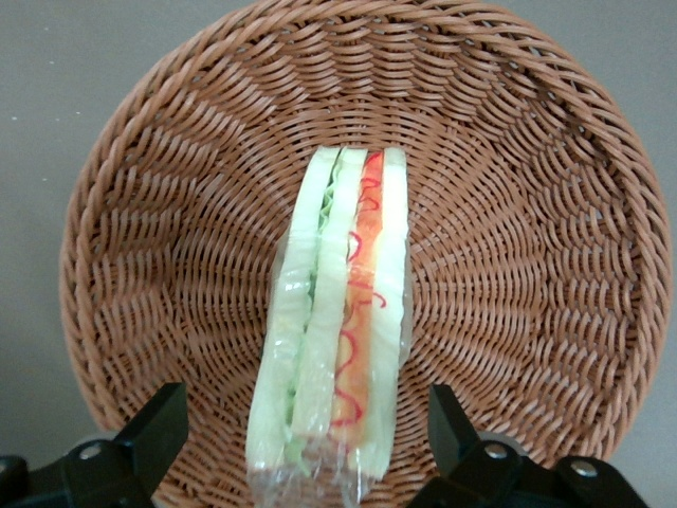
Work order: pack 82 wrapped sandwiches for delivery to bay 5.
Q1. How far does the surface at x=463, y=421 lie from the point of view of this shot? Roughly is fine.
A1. 120 millimeters

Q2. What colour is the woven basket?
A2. The woven basket is brown.

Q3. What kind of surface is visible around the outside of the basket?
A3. A plain grey surface

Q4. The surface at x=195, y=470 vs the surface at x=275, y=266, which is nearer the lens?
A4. the surface at x=275, y=266

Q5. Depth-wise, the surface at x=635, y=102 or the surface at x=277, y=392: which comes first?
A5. the surface at x=277, y=392

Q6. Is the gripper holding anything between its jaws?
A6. No, the gripper's jaws are open and not holding anything.

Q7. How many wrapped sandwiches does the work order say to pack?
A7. The work order says to pack 82 wrapped sandwiches.

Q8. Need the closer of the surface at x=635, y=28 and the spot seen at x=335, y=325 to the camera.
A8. the spot seen at x=335, y=325

